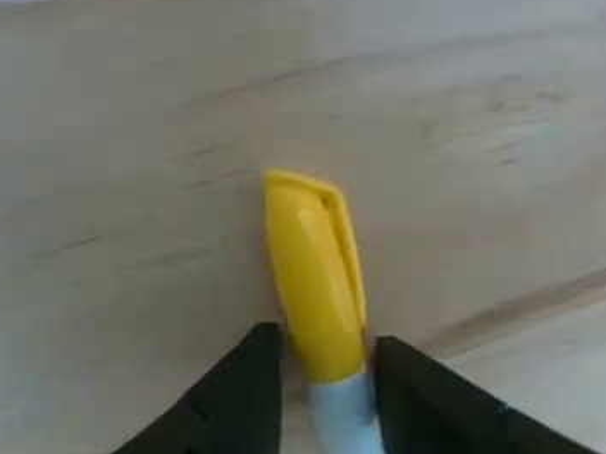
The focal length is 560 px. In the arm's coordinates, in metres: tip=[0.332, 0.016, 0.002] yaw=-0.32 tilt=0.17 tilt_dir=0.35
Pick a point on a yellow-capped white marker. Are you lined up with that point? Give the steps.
Yellow-capped white marker: pixel (314, 274)
Where the gripper would land: (330, 358)
Offset right in the picture ≈ -0.006 m
Offset up in the picture ≈ 0.020 m
Picture right, in the arm's axes = (cos(yaw), sin(yaw)) = (cos(-0.32), sin(-0.32)) = (0.949, -0.315)
Picture up, in the arm's axes = (-sin(yaw), cos(yaw)) = (0.315, 0.949)
Move = offset right × picture right + offset up × picture up = -0.006 × (0.949, -0.315) + 0.020 × (0.315, 0.949) = (0.001, 0.021) m
New position = tip + move = (0.332, 0.016) + (0.001, 0.021) = (0.333, 0.037) m
Length of the move = √(0.001² + 0.021²) = 0.021 m
Lined up (within 0.02 m)? 0.021 ≥ 0.02, so no
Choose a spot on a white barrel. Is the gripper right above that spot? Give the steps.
White barrel: pixel (355, 446)
Where the gripper would land: (330, 358)
Offset right in the picture ≈ 0.002 m
Offset up in the picture ≈ -0.013 m
Picture right, in the arm's axes = (cos(yaw), sin(yaw)) = (cos(-0.32), sin(-0.32)) = (0.949, -0.315)
Picture up, in the arm's axes = (-sin(yaw), cos(yaw)) = (0.315, 0.949)
Move = offset right × picture right + offset up × picture up = 0.002 × (0.949, -0.315) + (-0.013) × (0.315, 0.949) = (-0.002, -0.013) m
New position = tip + move = (0.332, 0.016) + (-0.002, -0.013) = (0.330, 0.003) m
Length of the move = √((-0.002)² + (-0.013)²) = 0.013 m
Lined up (within 0.02 m)? 0.013 < 0.02, so yes
